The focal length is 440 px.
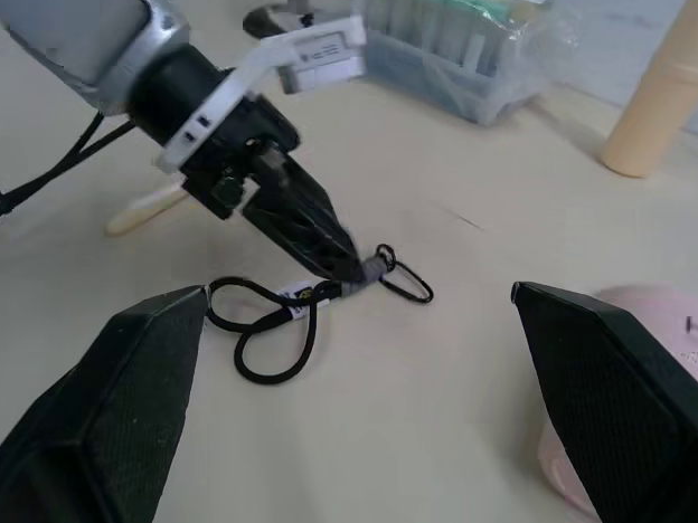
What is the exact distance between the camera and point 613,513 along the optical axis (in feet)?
0.221

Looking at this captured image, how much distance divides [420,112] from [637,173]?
0.242 m

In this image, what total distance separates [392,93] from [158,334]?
20.91 inches

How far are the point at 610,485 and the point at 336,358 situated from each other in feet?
0.647

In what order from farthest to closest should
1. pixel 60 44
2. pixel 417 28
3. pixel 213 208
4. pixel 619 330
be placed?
pixel 417 28, pixel 213 208, pixel 60 44, pixel 619 330

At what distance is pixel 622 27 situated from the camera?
0.567m

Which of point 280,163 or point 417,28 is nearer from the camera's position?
point 280,163

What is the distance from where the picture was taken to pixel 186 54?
20.5cm

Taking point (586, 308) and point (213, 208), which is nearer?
point (586, 308)

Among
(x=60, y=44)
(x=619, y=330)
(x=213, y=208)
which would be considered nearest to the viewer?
(x=619, y=330)

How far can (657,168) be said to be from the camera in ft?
1.598

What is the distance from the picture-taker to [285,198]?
0.219m

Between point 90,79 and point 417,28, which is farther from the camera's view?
point 417,28

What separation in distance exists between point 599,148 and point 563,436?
0.517m

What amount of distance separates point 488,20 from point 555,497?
453 millimetres

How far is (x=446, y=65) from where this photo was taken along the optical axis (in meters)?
0.490

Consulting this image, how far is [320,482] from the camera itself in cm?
20.7

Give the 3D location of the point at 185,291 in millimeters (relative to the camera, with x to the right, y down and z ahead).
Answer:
(-35, 6, 93)

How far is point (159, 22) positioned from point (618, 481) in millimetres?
223

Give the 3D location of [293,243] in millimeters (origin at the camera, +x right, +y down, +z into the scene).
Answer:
(-30, -10, 238)

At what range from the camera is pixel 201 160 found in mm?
211

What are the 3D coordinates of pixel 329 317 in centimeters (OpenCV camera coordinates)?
(-1.2, 3.5, 27.8)

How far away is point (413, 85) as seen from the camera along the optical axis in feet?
1.747
